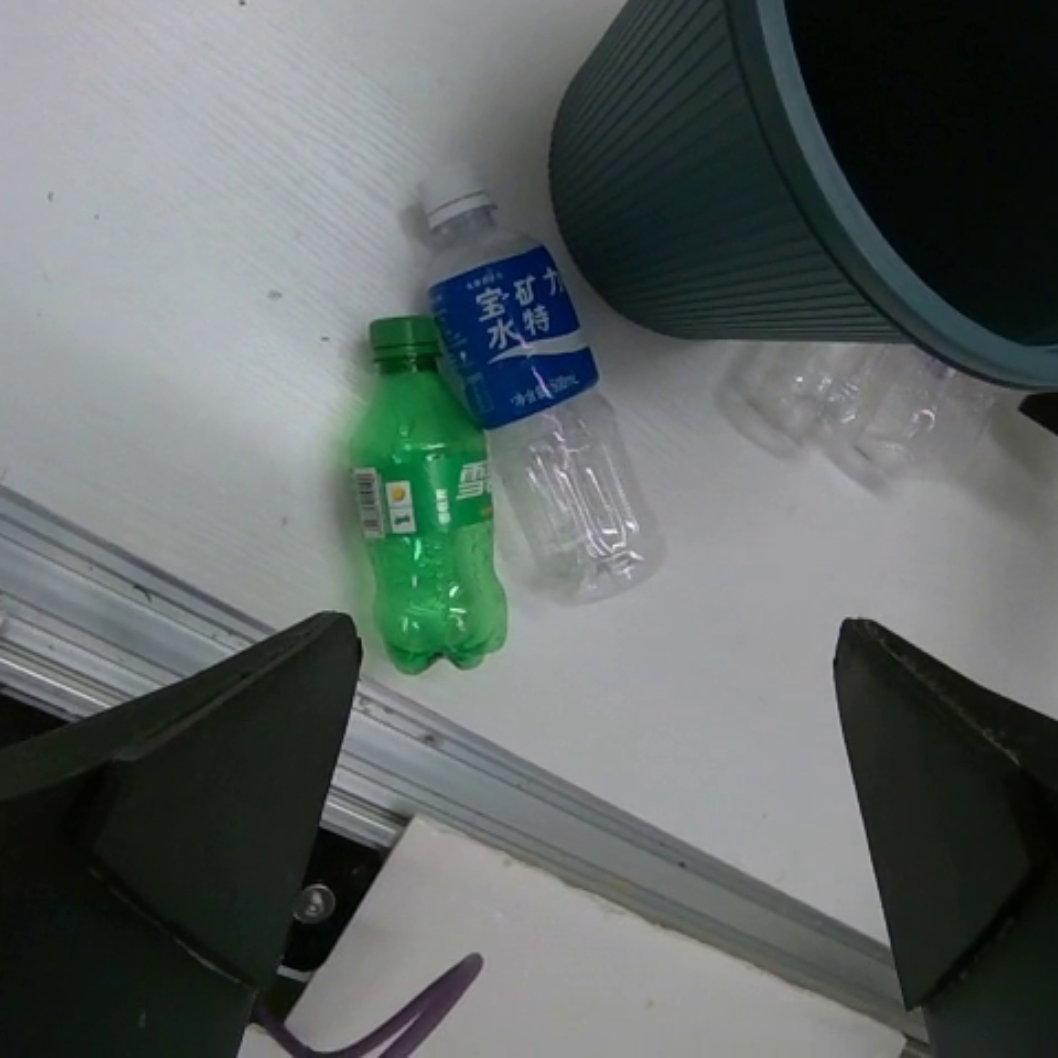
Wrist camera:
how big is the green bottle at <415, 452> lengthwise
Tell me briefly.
Roughly 6.1 in at its longest.
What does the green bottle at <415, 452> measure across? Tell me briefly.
Somewhere near 2.3 in.
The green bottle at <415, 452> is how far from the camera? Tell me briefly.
14.7 in, roughly.
